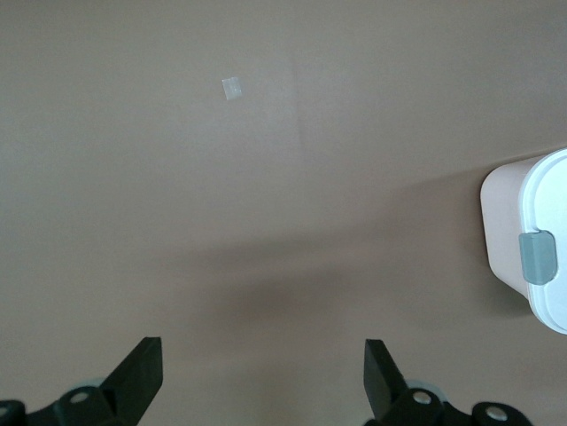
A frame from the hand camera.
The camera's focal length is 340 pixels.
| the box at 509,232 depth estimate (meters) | 0.458 |
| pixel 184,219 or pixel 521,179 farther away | pixel 184,219 |
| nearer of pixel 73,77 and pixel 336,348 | pixel 73,77 |
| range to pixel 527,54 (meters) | 0.511 |
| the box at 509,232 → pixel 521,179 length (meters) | 0.076 |
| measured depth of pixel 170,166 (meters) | 0.523 |
